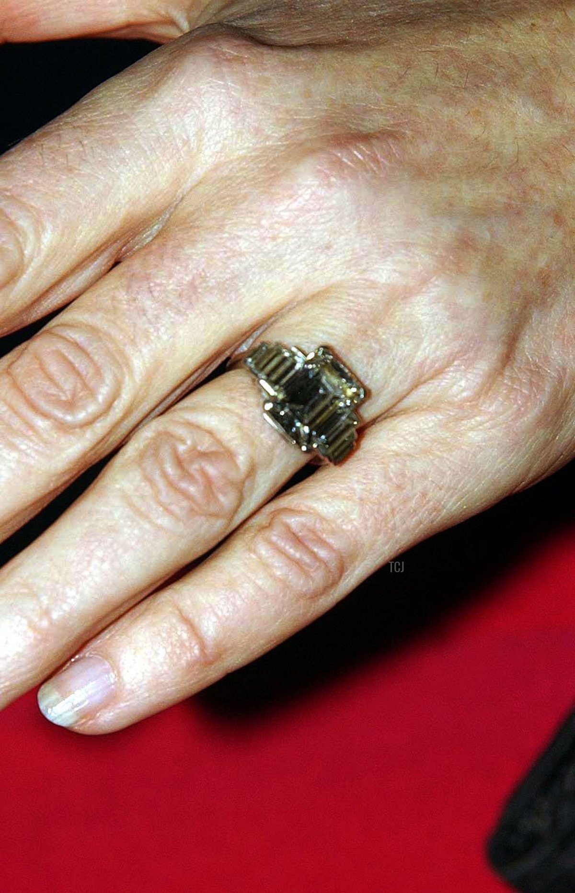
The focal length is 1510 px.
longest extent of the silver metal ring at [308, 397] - 0.02 meters
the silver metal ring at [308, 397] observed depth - 0.21 meters
